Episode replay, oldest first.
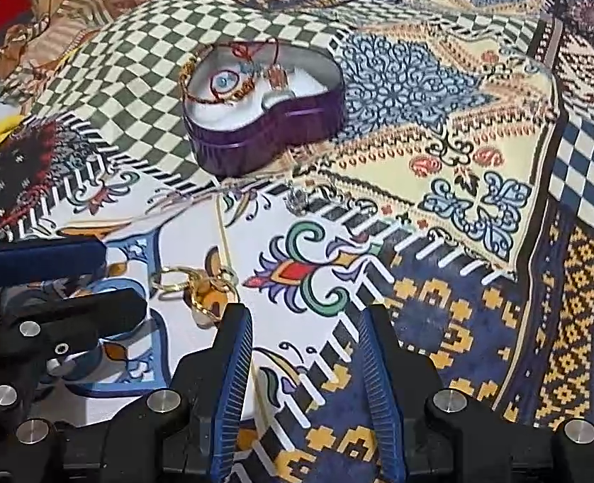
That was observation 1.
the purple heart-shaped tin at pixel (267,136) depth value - 24.2 centimetres
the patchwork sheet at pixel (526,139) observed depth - 22.2 centimetres
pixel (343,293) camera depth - 17.4 centimetres
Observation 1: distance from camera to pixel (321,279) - 17.9 centimetres
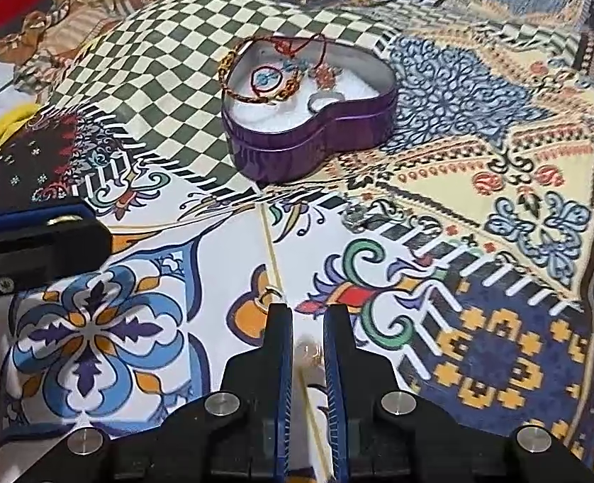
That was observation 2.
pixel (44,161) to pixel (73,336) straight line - 14.8 centimetres
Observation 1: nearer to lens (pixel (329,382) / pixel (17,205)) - pixel (329,382)
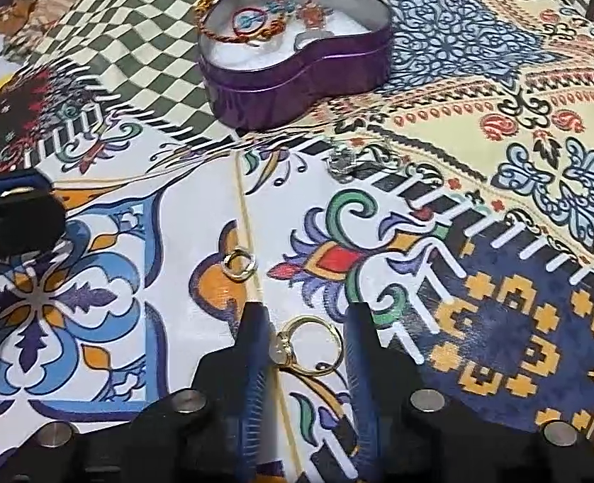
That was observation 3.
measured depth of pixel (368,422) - 8.2 centimetres
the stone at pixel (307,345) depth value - 11.6 centimetres
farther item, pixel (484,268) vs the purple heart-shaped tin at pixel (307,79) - the purple heart-shaped tin at pixel (307,79)
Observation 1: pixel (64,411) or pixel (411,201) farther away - pixel (411,201)
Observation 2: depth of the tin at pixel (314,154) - 22.6 centimetres
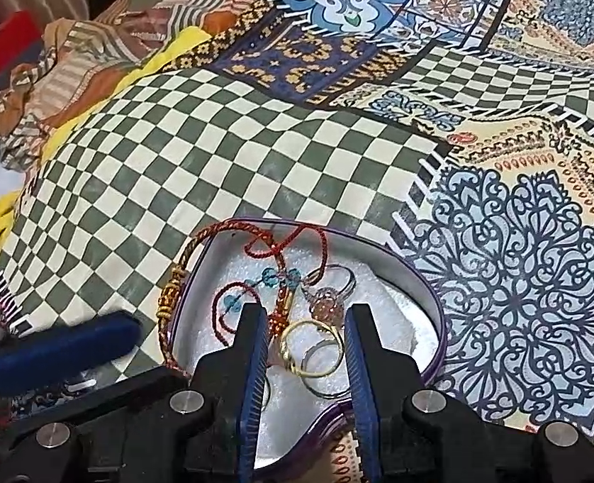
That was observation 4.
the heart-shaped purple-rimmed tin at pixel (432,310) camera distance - 14.2 centimetres
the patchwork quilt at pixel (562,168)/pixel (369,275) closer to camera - pixel (369,275)
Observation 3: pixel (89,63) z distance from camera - 22.9 centimetres
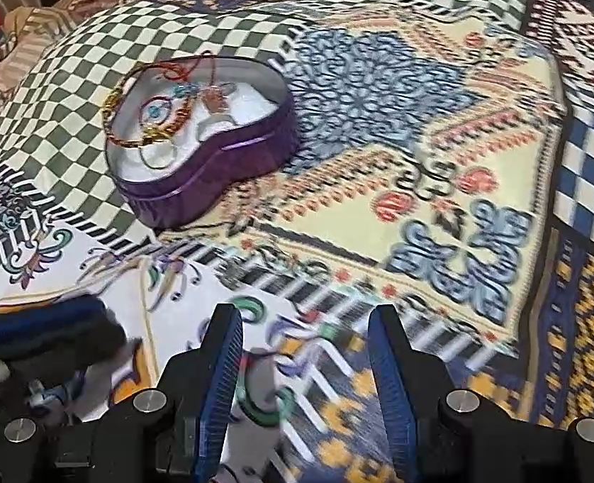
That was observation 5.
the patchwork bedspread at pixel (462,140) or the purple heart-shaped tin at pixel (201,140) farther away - the purple heart-shaped tin
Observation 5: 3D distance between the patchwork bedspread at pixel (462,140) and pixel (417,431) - 14.1 centimetres
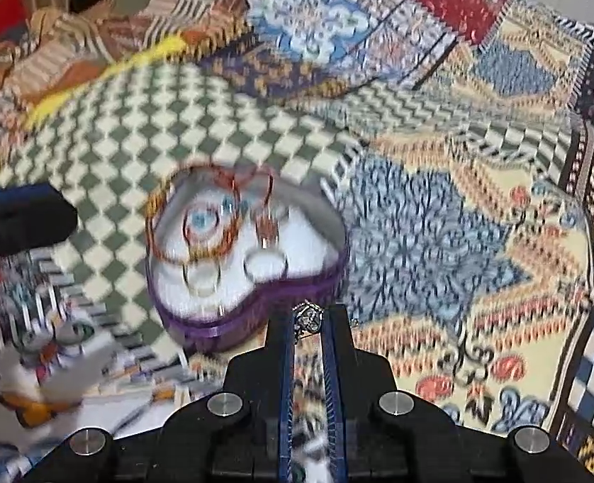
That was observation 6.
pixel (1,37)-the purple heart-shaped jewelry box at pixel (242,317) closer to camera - the purple heart-shaped jewelry box at pixel (242,317)
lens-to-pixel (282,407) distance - 7.7 centimetres
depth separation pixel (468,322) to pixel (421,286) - 3.4 centimetres
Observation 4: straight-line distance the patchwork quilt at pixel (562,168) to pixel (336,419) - 16.3 centimetres
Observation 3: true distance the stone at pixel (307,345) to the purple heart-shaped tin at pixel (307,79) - 12.6 centimetres
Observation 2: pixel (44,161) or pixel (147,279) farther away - pixel (44,161)
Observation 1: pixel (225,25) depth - 32.5 centimetres
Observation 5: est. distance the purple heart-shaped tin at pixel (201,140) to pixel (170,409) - 15.5 centimetres
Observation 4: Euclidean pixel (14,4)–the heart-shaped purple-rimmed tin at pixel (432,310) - 182.6 centimetres
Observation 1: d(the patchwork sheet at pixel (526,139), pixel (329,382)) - 17.7 centimetres
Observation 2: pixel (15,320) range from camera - 15.0 centimetres
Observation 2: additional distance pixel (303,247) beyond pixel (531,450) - 11.3 centimetres
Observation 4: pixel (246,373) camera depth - 9.0 centimetres
